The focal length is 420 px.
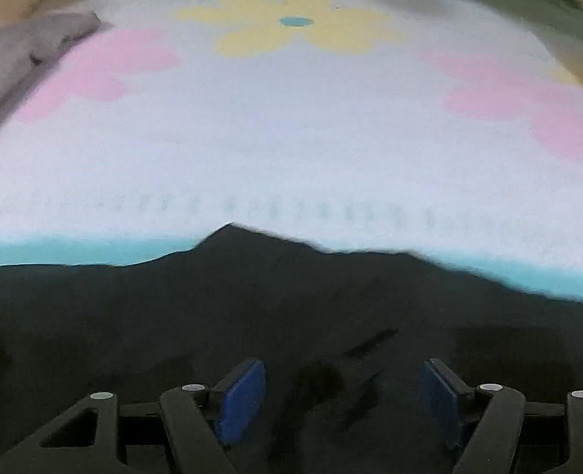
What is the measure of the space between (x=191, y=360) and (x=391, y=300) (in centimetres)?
13.8

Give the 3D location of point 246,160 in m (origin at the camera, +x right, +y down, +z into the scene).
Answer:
(-0.041, -0.069, 0.380)

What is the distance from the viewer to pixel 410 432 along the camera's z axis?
224 millimetres

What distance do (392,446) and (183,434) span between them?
0.585 ft

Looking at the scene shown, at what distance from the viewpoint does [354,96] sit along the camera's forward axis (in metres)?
0.470

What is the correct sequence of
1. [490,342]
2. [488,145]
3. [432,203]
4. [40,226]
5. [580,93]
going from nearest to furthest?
1. [490,342]
2. [40,226]
3. [432,203]
4. [488,145]
5. [580,93]

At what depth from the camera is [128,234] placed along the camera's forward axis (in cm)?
31.6

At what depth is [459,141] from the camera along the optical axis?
43.3cm

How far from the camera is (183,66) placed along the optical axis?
1.604 ft

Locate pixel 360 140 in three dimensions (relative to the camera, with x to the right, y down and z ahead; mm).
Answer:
(67, -97, 414)

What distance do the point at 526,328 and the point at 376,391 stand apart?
0.130 meters

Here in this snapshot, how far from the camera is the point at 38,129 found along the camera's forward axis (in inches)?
15.76

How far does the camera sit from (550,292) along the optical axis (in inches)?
12.14

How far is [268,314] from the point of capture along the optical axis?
26.9 centimetres

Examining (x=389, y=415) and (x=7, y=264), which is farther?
(x=7, y=264)

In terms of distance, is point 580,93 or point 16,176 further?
point 580,93

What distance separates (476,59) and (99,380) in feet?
2.163

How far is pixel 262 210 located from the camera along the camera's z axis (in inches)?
13.44

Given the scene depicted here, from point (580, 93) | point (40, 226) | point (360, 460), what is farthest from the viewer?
point (580, 93)

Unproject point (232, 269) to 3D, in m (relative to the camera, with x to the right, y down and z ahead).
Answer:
(-0.040, 0.022, 0.286)

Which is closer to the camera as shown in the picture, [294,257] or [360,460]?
[360,460]

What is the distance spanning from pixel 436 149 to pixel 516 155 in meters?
0.107

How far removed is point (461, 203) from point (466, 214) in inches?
0.52
